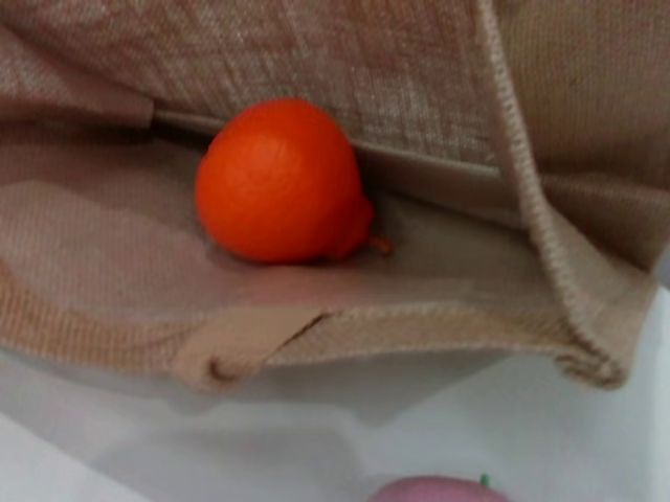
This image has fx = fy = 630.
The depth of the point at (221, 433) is 26 cm.
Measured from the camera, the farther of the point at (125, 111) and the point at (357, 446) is the point at (125, 111).
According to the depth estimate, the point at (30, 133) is 36 cm from the camera.
